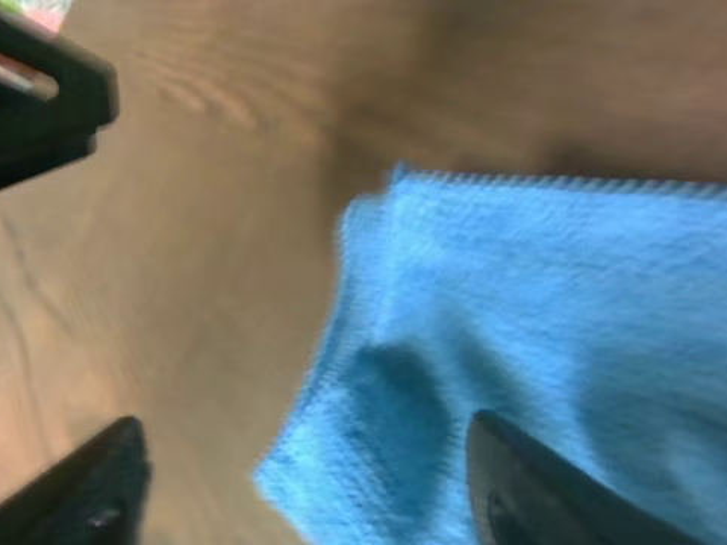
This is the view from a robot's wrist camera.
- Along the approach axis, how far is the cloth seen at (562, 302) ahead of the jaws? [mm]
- 22 millimeters.
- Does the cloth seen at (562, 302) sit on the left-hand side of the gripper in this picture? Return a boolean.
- False
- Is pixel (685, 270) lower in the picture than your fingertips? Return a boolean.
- False.
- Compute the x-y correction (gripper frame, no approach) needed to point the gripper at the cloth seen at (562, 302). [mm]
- Right by 58 millimeters, then up by 21 millimeters.
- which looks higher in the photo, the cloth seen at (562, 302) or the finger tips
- The cloth seen at (562, 302).
